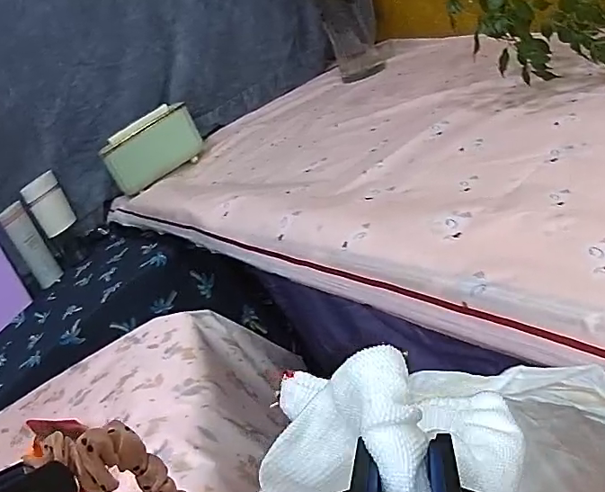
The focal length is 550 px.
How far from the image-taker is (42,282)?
110.6 centimetres

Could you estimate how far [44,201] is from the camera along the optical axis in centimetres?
109.3

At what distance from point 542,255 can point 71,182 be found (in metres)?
1.052

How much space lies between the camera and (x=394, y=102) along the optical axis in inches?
33.35

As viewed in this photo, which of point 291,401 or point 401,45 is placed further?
point 401,45

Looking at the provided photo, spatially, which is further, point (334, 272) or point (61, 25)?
point (61, 25)

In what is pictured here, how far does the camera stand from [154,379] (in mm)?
497

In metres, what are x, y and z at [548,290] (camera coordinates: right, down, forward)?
(0.143, 0.024, 0.303)

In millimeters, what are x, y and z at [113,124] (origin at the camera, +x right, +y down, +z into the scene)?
(-415, -268, 1150)

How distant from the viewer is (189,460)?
0.380m

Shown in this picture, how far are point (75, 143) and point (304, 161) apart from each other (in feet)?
2.043

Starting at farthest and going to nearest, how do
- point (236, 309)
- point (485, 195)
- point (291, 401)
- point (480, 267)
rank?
point (236, 309), point (485, 195), point (480, 267), point (291, 401)

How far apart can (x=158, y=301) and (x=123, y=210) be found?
0.804 feet

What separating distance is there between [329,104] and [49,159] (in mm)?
601

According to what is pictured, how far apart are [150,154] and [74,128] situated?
0.229 meters

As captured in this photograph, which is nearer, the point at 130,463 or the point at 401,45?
the point at 130,463

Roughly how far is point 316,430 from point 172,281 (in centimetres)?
82.7

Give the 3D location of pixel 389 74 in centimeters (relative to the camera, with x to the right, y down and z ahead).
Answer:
(16.3, -34.6, 107.2)

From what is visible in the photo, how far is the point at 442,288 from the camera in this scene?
1.187 feet

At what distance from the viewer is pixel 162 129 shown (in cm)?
103.3

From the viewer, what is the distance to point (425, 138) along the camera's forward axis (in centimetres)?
62.9

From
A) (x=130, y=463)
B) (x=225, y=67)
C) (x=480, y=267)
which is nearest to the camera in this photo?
(x=130, y=463)

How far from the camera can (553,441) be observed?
0.923 feet
